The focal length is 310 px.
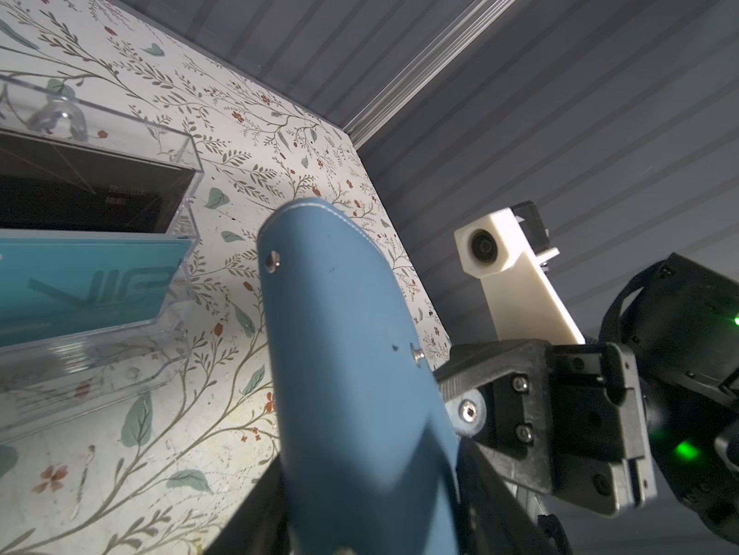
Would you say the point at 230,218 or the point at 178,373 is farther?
the point at 230,218

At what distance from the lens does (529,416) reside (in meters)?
0.149

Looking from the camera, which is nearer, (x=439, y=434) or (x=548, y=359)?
(x=439, y=434)

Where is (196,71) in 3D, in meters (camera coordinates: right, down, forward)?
(-0.199, -0.221, 0.362)

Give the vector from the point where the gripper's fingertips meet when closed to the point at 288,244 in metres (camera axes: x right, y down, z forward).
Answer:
(-0.026, -0.060, 0.000)

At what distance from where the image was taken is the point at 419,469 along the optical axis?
0.080 metres

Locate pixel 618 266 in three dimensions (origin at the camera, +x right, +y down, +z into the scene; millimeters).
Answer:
(411, -17, 503)

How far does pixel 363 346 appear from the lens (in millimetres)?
87

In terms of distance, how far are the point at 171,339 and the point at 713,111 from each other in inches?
28.17

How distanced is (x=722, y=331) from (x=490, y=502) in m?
0.181

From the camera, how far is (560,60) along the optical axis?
520 millimetres

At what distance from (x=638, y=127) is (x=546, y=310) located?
0.500m

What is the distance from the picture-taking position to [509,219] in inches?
6.90

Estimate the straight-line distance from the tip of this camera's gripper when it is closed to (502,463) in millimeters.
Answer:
81

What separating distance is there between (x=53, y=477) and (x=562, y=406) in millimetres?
243

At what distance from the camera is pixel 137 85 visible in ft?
0.945

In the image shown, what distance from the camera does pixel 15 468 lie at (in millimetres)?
140

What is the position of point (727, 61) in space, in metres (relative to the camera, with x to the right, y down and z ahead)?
(0.502, -0.284, 0.423)

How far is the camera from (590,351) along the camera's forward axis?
153 millimetres

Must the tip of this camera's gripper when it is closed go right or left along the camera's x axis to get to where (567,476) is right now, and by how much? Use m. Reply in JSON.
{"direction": "right", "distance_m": 0.089}

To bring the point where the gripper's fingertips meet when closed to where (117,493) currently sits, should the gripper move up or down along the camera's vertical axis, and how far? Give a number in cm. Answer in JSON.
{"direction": "down", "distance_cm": 5.1}

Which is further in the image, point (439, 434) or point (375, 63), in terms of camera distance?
point (375, 63)

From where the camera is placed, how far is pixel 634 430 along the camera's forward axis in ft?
0.437

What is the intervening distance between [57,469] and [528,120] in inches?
26.96

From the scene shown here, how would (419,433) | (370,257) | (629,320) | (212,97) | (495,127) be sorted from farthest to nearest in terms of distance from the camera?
(495,127) > (212,97) > (629,320) > (370,257) > (419,433)

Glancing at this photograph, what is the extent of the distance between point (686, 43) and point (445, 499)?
68.2 centimetres

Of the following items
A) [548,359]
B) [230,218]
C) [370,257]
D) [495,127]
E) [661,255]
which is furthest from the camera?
[495,127]
